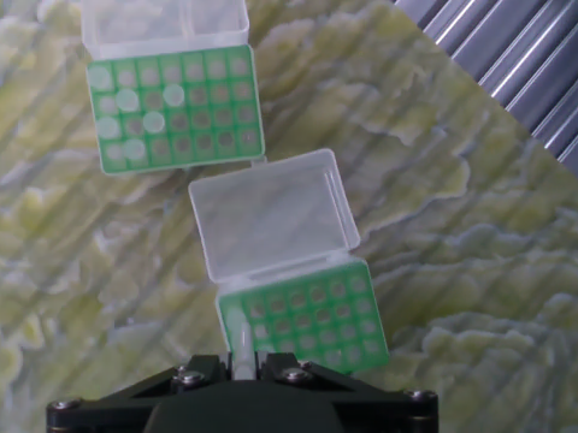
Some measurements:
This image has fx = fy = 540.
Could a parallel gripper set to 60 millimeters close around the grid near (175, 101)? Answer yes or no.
no
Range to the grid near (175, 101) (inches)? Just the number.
15.6
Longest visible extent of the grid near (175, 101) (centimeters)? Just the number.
12.2
